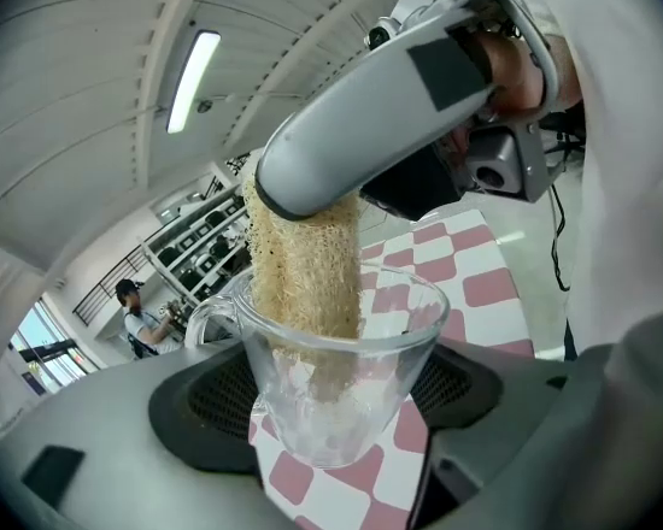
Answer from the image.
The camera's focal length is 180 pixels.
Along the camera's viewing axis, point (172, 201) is 19 feet out.
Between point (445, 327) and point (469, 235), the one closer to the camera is point (445, 327).
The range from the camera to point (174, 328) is 6 feet.
